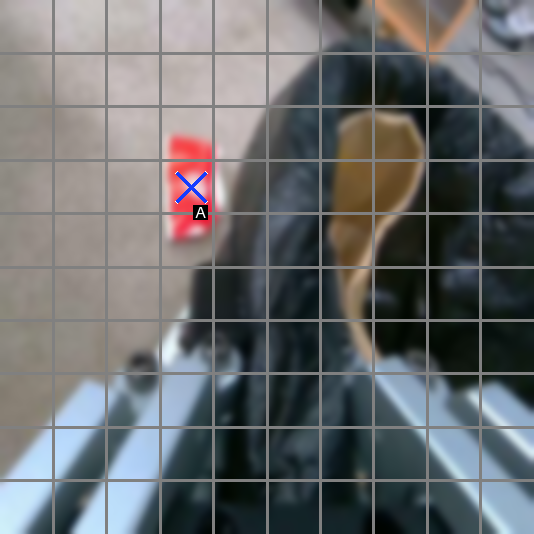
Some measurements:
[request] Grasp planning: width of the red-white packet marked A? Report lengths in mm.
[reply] About 95 millimeters
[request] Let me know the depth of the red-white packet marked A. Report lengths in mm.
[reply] About 610 millimeters
